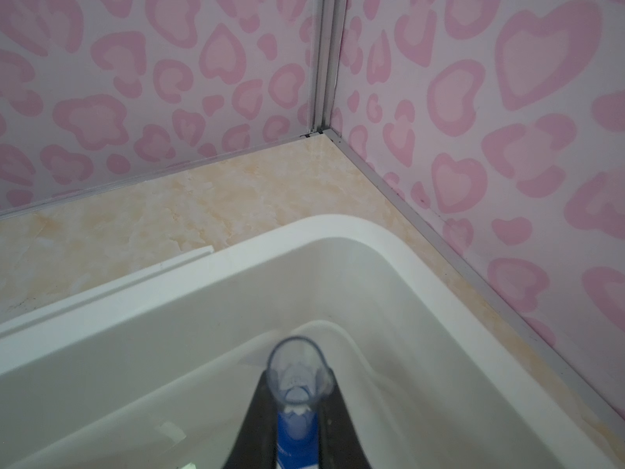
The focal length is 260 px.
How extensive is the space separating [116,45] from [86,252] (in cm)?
25.5

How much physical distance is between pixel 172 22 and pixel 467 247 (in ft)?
1.563

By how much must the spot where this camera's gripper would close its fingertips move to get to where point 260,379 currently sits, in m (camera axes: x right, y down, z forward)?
(-0.010, -0.006, -0.008)

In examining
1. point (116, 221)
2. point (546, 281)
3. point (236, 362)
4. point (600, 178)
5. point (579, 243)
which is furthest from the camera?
point (116, 221)

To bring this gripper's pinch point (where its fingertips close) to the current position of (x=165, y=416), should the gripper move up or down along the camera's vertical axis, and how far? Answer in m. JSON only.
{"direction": "down", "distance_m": 0.041}

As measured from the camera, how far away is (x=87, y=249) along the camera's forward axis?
29.6 cm

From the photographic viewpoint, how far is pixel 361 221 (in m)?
0.118

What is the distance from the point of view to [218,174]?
0.395m

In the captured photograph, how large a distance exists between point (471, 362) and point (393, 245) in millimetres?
45

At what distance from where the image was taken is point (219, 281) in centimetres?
9.5

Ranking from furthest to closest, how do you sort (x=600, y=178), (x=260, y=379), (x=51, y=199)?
(x=51, y=199) → (x=600, y=178) → (x=260, y=379)

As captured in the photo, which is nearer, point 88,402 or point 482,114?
point 88,402

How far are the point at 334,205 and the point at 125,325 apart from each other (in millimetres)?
311

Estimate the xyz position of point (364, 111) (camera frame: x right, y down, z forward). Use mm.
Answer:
(84, -190, 441)

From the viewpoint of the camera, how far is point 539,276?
11.21 inches

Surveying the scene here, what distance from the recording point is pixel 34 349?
0.244ft

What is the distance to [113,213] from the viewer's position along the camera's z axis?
1.091ft

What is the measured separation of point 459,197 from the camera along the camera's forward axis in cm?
33.8

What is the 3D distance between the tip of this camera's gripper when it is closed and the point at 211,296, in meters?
0.042

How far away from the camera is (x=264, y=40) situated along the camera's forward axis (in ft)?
1.339

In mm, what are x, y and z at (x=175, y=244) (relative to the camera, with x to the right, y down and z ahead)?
(-169, 12, 311)

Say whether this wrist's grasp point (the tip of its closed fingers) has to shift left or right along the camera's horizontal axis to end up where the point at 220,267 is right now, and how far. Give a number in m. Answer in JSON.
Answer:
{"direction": "left", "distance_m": 0.027}

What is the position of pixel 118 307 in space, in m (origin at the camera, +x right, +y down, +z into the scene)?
(-0.066, 0.023, 0.085)

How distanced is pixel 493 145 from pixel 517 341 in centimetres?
18.7

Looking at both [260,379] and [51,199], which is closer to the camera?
[260,379]

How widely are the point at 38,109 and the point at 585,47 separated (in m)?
0.584

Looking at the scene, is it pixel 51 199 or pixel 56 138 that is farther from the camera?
pixel 51 199
